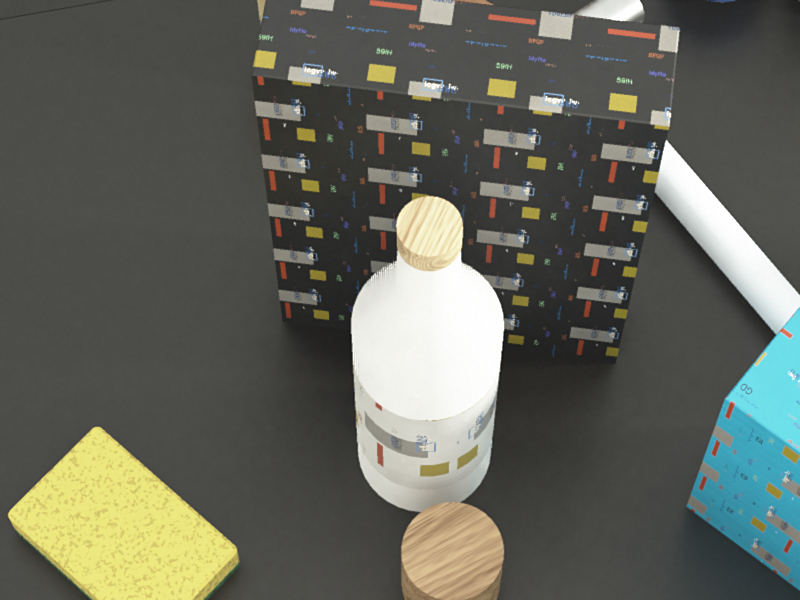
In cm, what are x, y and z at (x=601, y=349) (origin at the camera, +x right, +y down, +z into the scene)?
(11.6, 2.8, 132.7)

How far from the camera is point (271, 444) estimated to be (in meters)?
1.33

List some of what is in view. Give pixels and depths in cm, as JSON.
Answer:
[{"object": "bottle", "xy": [426, 365], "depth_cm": 112.5}, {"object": "box", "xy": [473, 138], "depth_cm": 110.9}]

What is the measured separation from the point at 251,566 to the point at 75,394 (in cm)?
14.7

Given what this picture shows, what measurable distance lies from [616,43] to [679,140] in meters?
0.32

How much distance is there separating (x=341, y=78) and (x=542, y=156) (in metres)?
0.11

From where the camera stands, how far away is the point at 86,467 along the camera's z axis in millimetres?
1291

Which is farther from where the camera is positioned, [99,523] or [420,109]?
[99,523]

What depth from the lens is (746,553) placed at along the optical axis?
1.30 meters

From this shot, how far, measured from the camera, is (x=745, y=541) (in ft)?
4.23

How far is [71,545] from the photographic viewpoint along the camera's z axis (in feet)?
4.18

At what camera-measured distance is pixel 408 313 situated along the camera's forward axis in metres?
1.10

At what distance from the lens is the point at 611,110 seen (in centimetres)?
107.3

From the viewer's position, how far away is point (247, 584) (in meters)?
1.29

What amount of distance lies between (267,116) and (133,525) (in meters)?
0.28

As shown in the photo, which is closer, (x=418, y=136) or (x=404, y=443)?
(x=418, y=136)

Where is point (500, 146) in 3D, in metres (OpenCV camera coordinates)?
(0.048, -0.074, 1.113)

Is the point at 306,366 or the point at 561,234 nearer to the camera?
the point at 561,234
